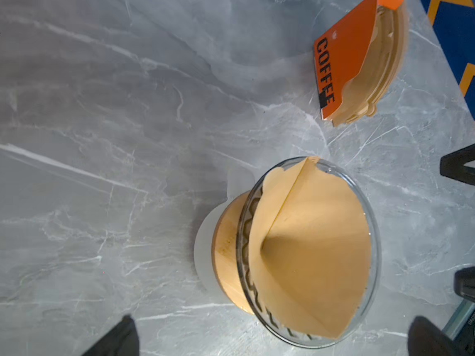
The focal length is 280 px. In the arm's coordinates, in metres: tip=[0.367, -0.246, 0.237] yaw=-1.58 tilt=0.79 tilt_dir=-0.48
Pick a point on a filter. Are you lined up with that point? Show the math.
Filter: at (313, 249)
Going straight down, the gripper lands at: (181, 273)
Offset right in the image: about 0.082 m
Offset up in the image: about 0.024 m
Image right, in the arm's axes = (cos(yaw), sin(yaw)) = (cos(-1.58), sin(-1.58)) = (-0.009, -1.000)
Image up, in the arm's axes = (-sin(yaw), cos(yaw)) = (1.000, -0.009)
Move = offset right * image right + offset up * image up = 0.082 * (-0.009, -1.000) + 0.024 * (1.000, -0.009) = (0.023, -0.082) m
Target = tip + move = (0.367, -0.246) + (0.023, -0.082) = (0.390, -0.328) m
Length of the move = sqrt(0.023^2 + (-0.082)^2) = 0.085 m
Lined up (within 0.02 m)? 0.085 >= 0.02, so no
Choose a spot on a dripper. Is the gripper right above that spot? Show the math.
Dripper: at (253, 305)
Going straight down, the gripper lands at: (181, 273)
Offset right in the image: about 0.016 m
Offset up in the image: about -0.002 m
Image right, in the arm's axes = (cos(yaw), sin(yaw)) = (cos(-1.58), sin(-1.58)) = (-0.009, -1.000)
Image up, in the arm's axes = (-sin(yaw), cos(yaw)) = (1.000, -0.009)
Move = offset right * image right + offset up * image up = 0.016 * (-0.009, -1.000) + (-0.002) * (1.000, -0.009) = (-0.002, -0.016) m
Target = tip + move = (0.367, -0.246) + (-0.002, -0.016) = (0.365, -0.262) m
Length of the move = sqrt((-0.002)^2 + (-0.016)^2) = 0.016 m
Lined up (within 0.02 m)? 0.016 < 0.02, so yes
